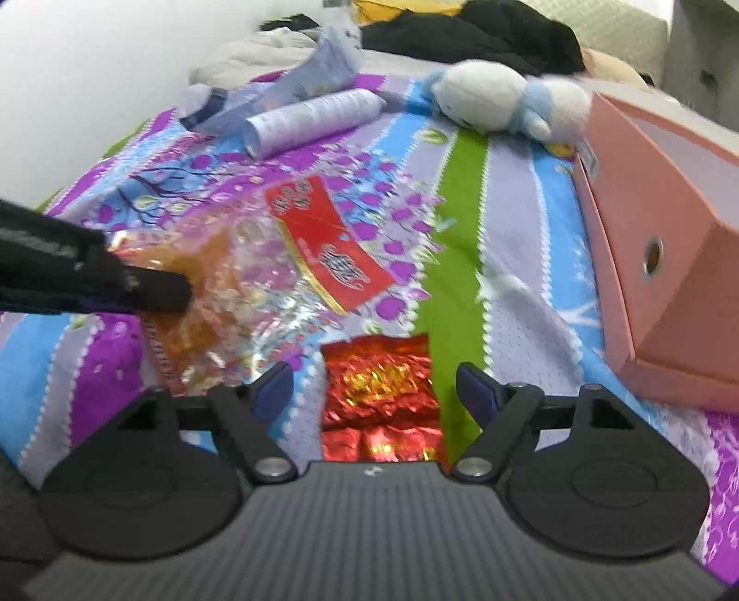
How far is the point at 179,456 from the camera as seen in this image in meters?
0.053

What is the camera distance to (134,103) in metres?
0.930

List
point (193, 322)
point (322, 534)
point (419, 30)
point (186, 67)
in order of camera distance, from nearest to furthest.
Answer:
point (322, 534)
point (193, 322)
point (419, 30)
point (186, 67)

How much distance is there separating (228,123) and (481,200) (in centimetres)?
33.8

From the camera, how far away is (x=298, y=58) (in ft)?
2.177

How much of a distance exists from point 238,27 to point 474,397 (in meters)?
1.955

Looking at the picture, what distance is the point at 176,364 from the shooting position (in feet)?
0.483

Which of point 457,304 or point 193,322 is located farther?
point 457,304

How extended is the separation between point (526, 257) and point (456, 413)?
0.154 meters

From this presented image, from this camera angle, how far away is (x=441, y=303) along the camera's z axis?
0.216 m

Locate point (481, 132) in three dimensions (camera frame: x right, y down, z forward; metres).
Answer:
(0.153, -0.219, 0.439)

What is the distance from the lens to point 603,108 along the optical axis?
252mm

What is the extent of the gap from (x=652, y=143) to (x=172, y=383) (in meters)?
0.307

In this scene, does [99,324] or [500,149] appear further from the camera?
[500,149]

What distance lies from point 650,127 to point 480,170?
0.759ft

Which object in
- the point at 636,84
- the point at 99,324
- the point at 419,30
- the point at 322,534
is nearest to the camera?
the point at 322,534

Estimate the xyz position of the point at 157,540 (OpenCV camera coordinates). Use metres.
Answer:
(-0.032, 0.037, 0.032)

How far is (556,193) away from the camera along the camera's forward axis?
0.322 metres

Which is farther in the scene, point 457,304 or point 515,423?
point 457,304

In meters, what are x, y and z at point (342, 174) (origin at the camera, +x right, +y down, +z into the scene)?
(-0.035, -0.118, 0.349)

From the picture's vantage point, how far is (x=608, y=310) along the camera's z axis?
0.194m

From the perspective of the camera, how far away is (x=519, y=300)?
21.0 centimetres

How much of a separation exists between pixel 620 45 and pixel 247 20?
2.019 metres
